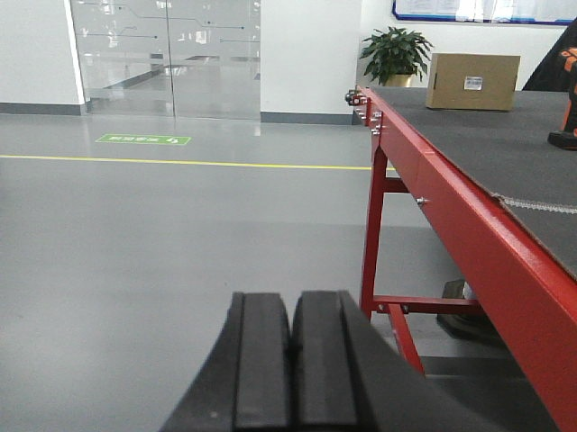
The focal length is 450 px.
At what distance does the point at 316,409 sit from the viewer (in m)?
0.084

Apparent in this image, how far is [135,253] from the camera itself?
77.14 inches

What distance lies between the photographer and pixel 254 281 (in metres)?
1.783

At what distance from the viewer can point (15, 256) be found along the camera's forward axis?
190.8 cm

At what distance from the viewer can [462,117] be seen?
3.816ft

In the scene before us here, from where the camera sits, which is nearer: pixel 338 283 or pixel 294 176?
pixel 338 283

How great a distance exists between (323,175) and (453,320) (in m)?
1.626

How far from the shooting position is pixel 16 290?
1.688m

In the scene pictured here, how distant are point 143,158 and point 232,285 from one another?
5.916 ft

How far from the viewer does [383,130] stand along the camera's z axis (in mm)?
1214

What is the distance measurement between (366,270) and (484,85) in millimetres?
634

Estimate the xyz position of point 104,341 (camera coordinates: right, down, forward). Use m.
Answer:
(-0.590, 0.448, 1.440)

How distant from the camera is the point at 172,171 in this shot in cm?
299.1

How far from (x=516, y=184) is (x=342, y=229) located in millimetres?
1564

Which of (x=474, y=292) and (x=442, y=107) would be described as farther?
(x=442, y=107)

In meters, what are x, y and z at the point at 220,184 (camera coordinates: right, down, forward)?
(-0.428, -0.108, 2.780)

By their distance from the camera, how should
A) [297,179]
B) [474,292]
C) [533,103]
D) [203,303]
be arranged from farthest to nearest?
1. [297,179]
2. [203,303]
3. [533,103]
4. [474,292]

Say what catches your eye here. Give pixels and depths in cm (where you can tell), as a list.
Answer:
- desk [451,202]: 67.5 cm
- scanner gun [567,137]
- package [473,81]: 125.2 cm
